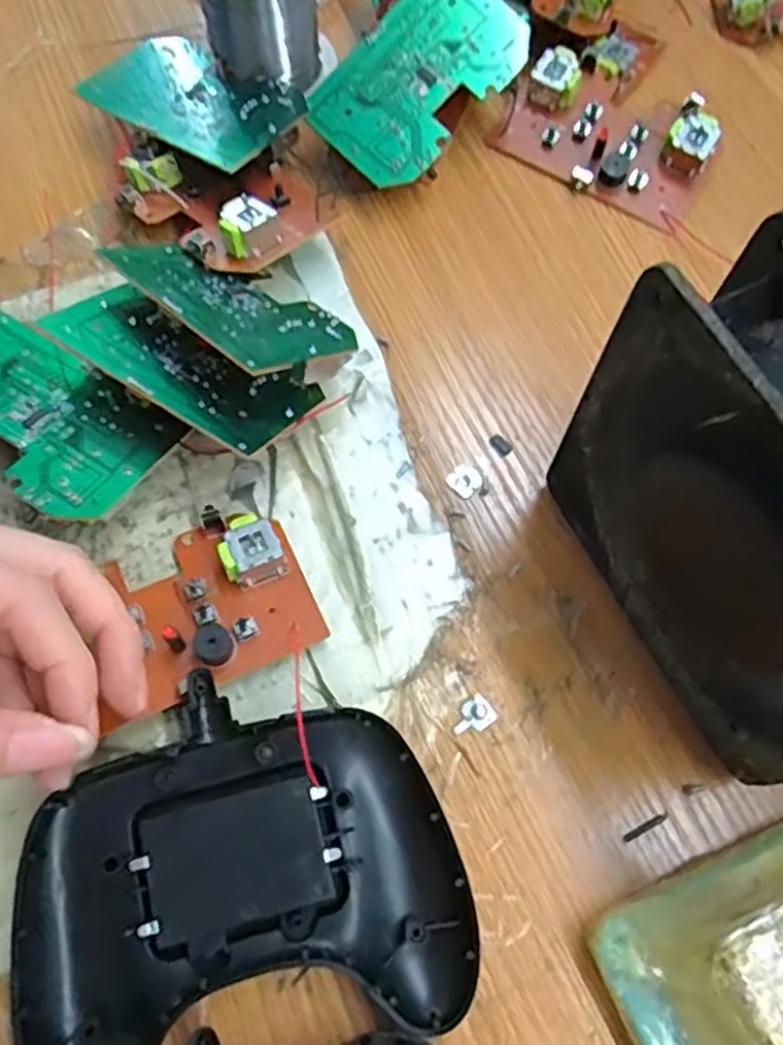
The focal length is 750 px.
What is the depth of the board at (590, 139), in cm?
32.1
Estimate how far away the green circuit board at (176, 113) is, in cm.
31.0
